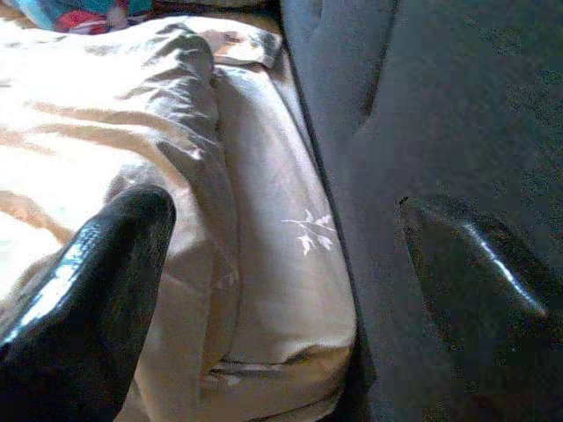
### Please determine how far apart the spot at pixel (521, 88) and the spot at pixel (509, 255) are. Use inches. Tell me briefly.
I'd say 4.6 inches.

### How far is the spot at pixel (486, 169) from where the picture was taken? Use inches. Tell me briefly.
I'd estimate 6.7 inches.

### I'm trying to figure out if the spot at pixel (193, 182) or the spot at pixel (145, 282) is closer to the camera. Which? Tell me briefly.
It looks like the spot at pixel (145, 282) is nearer.

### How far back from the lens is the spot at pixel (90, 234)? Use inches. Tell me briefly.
It's roughly 2.7 inches from the lens.

